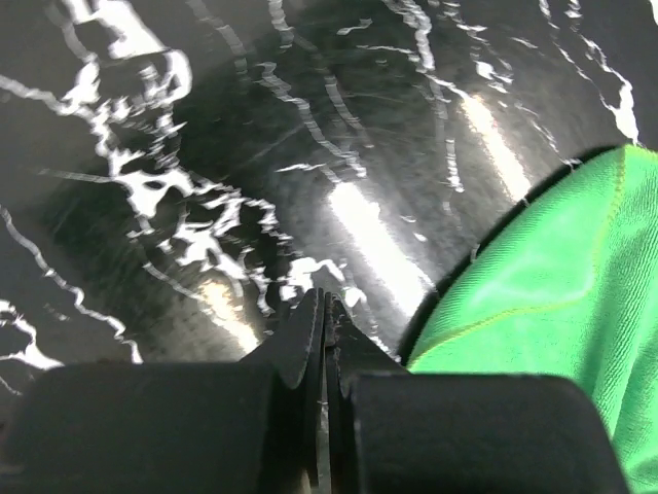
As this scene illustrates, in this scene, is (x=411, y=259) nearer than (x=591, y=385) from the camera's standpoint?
Yes

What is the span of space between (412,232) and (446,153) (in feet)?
0.141

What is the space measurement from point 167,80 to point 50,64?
48 mm

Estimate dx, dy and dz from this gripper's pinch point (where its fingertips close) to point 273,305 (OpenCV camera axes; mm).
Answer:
(-27, 9, 57)

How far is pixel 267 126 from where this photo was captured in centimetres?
18.8

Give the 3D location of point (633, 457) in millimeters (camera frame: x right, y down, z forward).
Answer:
(189, 129, 248)

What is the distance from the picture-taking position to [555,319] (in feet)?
0.736

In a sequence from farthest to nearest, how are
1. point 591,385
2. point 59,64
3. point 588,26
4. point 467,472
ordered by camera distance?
point 591,385 → point 588,26 → point 59,64 → point 467,472

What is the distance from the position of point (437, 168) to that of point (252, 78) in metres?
0.099

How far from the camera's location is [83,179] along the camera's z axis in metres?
0.182

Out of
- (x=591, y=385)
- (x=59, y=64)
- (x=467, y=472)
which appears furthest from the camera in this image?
(x=591, y=385)

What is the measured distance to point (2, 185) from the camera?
17.8 cm

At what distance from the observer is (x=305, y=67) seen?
0.185 metres

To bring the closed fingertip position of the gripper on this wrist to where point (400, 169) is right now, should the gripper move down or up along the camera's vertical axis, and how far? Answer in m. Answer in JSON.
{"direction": "up", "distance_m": 0.060}

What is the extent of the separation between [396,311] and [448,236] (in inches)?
1.91

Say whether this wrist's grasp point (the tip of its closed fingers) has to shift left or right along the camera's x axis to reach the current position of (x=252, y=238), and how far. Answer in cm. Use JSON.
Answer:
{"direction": "left", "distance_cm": 3.7}

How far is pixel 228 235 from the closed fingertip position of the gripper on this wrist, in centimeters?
7.2

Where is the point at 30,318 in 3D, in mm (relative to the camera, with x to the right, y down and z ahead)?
(-144, 33, 191)

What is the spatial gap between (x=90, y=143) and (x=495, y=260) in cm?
20.4

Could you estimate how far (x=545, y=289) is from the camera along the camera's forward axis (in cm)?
21.9

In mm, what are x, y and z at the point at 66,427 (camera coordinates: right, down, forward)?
(-21, 14, 31)

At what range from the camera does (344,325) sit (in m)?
0.106

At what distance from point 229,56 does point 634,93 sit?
208 mm

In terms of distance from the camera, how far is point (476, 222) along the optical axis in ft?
0.695

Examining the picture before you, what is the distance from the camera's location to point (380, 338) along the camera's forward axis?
0.714 ft

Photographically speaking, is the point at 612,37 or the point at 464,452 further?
the point at 612,37

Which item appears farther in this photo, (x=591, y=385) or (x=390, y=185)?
(x=591, y=385)
